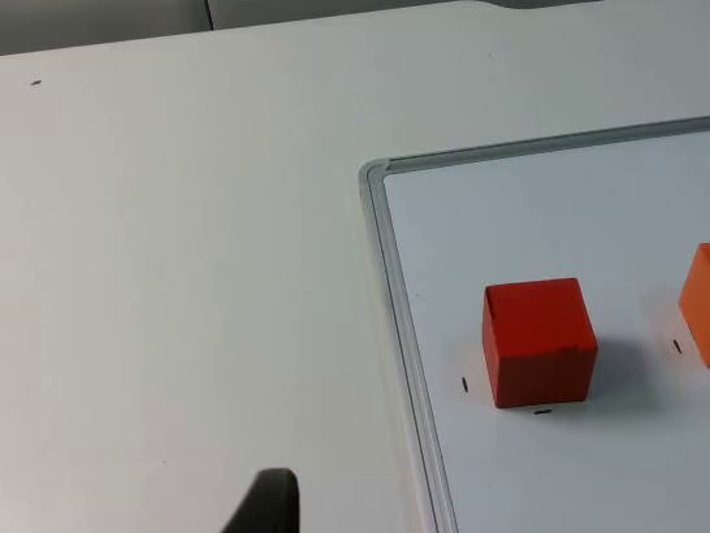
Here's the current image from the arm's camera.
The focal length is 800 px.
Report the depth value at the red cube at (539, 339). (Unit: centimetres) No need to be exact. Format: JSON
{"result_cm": 41}
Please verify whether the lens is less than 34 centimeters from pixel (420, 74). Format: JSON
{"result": false}
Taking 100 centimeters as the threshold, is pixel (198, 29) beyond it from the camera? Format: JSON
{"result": false}
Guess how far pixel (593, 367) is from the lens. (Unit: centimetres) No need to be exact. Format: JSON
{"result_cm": 42}
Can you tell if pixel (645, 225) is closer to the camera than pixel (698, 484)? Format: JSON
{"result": false}
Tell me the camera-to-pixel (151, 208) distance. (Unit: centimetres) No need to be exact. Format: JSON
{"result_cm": 59}
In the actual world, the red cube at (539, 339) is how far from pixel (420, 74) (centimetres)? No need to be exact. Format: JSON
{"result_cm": 34}
